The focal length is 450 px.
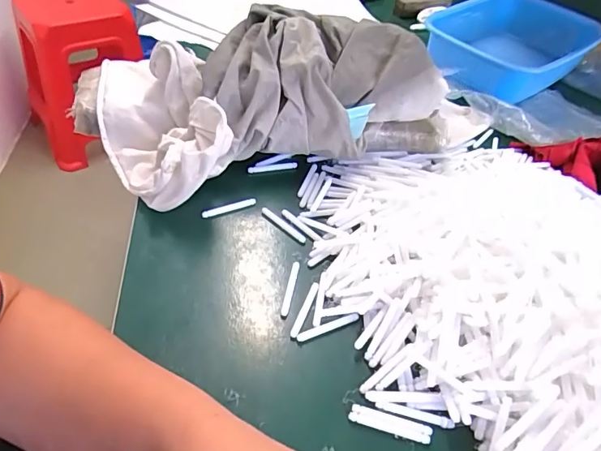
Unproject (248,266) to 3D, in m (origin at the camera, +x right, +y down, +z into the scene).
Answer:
(-0.049, 0.039, 0.423)

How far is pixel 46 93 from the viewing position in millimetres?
1398

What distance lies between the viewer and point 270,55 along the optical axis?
0.469 metres

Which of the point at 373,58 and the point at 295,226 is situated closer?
the point at 295,226

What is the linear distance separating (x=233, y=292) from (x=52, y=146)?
136.7 cm

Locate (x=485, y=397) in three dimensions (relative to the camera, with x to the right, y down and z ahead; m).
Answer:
(0.137, 0.128, 0.340)

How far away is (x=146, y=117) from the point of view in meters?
0.498

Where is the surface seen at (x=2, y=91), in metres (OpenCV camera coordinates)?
(-1.032, -0.464, 1.518)

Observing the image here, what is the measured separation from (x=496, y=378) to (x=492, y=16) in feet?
2.319

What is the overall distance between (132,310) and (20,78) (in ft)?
4.961

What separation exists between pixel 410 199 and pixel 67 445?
1.201ft

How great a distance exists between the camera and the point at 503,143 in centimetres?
61.3

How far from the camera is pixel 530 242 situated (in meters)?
0.398

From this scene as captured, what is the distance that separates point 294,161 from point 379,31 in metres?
0.177

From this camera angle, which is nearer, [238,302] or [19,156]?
[238,302]

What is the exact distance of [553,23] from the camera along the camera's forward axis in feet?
2.688

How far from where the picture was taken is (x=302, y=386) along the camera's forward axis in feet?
1.143

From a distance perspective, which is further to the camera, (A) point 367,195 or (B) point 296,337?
(A) point 367,195

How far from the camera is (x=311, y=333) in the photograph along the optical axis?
0.379m

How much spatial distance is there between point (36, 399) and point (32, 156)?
4.941 feet

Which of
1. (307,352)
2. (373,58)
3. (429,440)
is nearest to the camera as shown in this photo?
(429,440)

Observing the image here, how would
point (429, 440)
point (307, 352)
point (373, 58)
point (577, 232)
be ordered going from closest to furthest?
point (429, 440)
point (307, 352)
point (577, 232)
point (373, 58)

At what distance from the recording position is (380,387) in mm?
352
